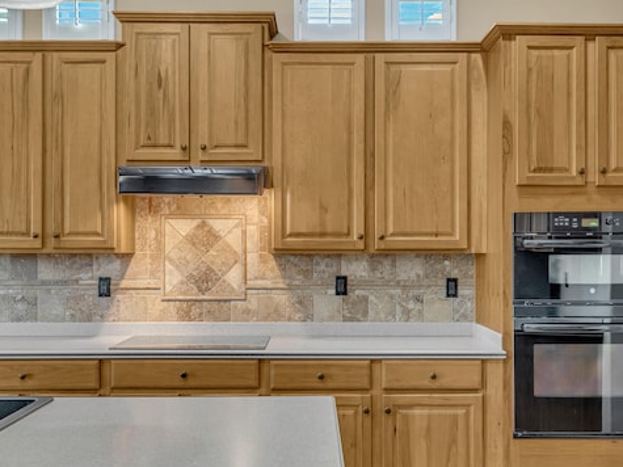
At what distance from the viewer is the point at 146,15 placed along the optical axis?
3.24 m

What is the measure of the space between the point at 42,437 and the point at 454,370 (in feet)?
6.82

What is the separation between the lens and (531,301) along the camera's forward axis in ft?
9.75

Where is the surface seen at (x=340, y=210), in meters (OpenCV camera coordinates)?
(0.15, -0.12, 3.27)

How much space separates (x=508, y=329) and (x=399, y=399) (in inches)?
24.9

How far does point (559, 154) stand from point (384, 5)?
138cm

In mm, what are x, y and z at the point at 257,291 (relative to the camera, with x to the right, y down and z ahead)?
(-314, 341, 3588)

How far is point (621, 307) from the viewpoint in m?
2.95

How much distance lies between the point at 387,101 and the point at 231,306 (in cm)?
145

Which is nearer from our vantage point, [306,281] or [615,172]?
[615,172]

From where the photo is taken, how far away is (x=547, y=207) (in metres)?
3.00

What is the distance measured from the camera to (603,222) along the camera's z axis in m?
2.96

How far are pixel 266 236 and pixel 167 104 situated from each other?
926 mm

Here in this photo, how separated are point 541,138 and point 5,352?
2.81m

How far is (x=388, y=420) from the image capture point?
118 inches

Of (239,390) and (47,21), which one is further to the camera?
(47,21)

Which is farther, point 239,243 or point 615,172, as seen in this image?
point 239,243

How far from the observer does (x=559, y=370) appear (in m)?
2.95

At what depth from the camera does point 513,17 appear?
11.8ft

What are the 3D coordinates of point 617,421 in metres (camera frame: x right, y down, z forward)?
(1.46, 0.90, 2.93)

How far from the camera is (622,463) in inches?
115
